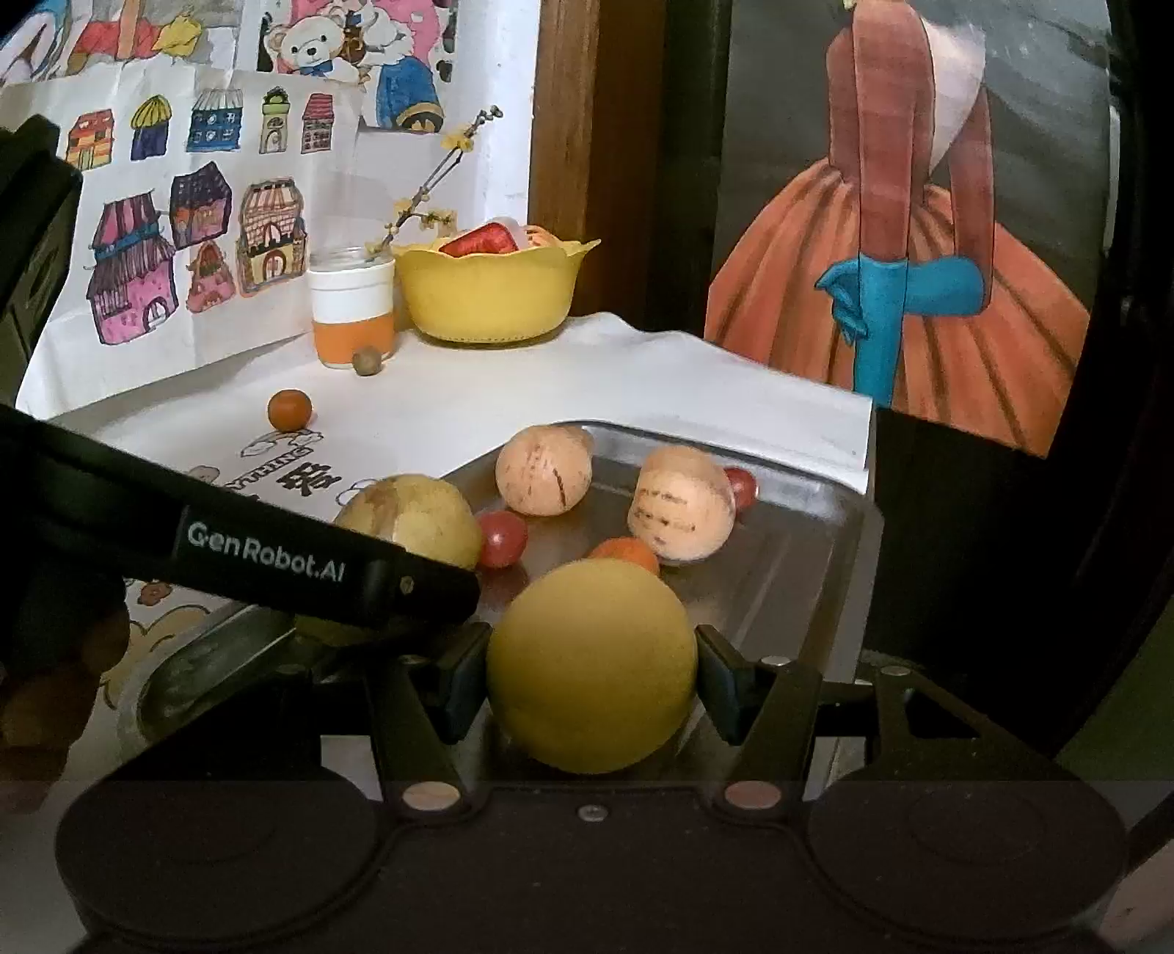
**Compared with the spot now at the image centre, does the white-and-orange cup slip out of the picture earlier or later when the camera turns left?**
later

**Hit the white-and-orange cup from its left side, as seen in the image: would it move toward the picture's middle?**
yes

